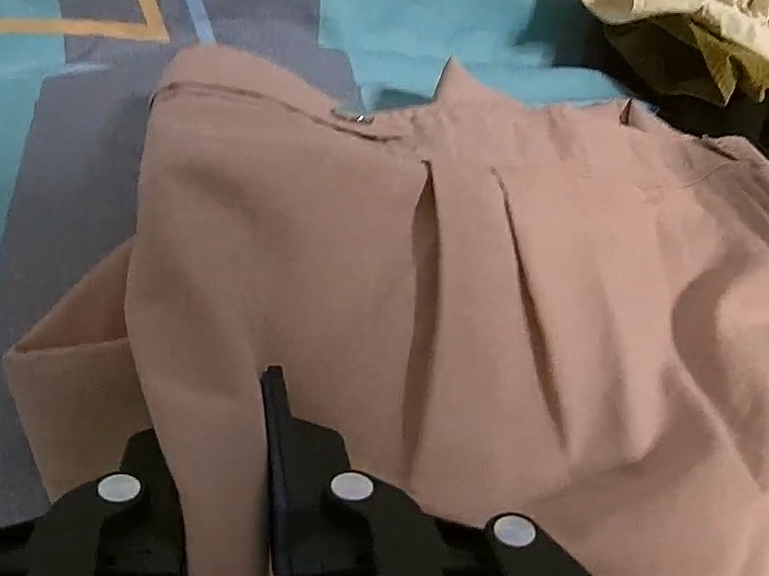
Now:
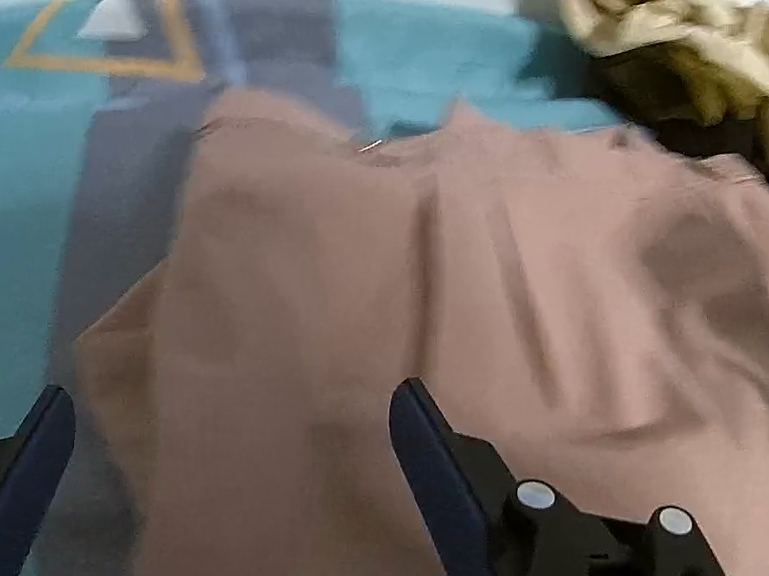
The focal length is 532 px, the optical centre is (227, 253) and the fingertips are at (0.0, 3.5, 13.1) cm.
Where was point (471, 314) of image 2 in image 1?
[472, 320]
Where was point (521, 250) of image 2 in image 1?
[528, 243]
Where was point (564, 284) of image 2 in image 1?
[573, 284]
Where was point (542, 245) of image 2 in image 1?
[550, 237]
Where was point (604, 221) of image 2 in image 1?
[617, 210]
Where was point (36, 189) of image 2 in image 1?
out of view
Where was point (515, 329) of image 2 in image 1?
[522, 339]
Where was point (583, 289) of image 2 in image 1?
[594, 289]
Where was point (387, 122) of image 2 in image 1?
[374, 88]
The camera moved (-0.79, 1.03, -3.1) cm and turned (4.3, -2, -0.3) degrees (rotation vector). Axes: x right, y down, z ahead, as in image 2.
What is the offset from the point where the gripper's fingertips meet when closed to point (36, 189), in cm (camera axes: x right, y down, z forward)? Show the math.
Match in image 1: out of view, so can't triangulate
Depth ≈ 25.9 cm
Right of the camera ≈ -9.8 cm
Down from the camera ≈ -3.3 cm
From the fingertips = (right, down, depth) − fingertips = (-9.8, -3.3, 25.9) − (0.0, 3.5, 13.1) = (-9.8, -6.8, 12.8) cm
If I closed now, would that point be between the fingertips? no
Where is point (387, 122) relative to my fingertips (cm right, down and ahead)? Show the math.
Match in image 1: (374, 88)
Lens distortion: small
Without the rotation = (374, 88) rotated by (-4.3, 2, 0.3) degrees = (392, 130)
Disparity in y = 130 − 122 = 8 px, too small to triangulate
Depth ≈ 30.7 cm
Right of the camera ≈ 9.7 cm
Down from the camera ≈ -8.0 cm
From the fingertips = (right, down, depth) − fingertips = (9.7, -8.0, 30.7) − (0.0, 3.5, 13.1) = (9.7, -11.5, 17.6) cm
If I closed now, would that point be between the fingertips? no
